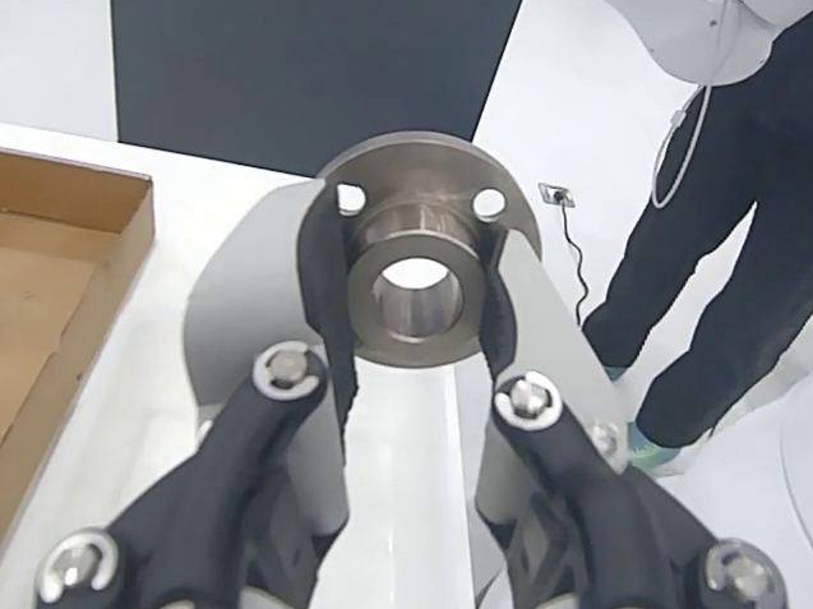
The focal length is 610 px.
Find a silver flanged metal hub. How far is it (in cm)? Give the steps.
Position in the image: (414, 313)
Endpoints: (417, 133), (460, 359)
Size in the image = sqrt((460 - 417)^2 + (359 - 133)^2) = 230 px
True size: about 5.1 cm
Distance from the camera = focal length * true size / size in the image = 610 * 5.1 / 230 = 13.5 cm
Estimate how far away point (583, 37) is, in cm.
383.3
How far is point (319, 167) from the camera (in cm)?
136.8
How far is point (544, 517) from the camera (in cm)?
8.3
